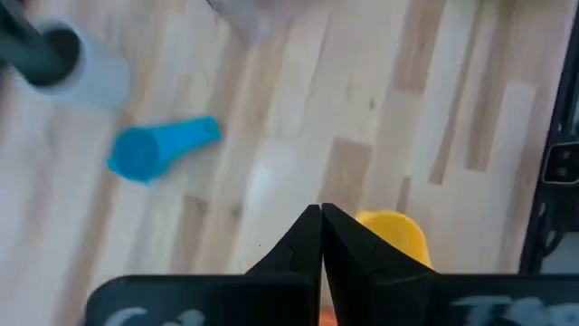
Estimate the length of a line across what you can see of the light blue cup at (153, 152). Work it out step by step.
True size ≈ 11.8 cm
Edge pixels: (109, 159), (206, 145)
Apparent size = √((206 − 109)² + (159 − 145)²) = 98 px
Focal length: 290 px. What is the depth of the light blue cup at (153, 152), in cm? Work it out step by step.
Distance from the camera = focal length × true size / apparent size = 290 × 11.8 / 98 = 34.9 cm
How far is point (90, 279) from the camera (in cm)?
38.6
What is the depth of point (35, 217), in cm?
40.3
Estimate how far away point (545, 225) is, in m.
0.315
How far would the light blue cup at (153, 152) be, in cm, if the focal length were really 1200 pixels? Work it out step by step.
Distance from the camera = focal length × true size / apparent size = 1200 × 11.8 / 98 = 144.5 cm
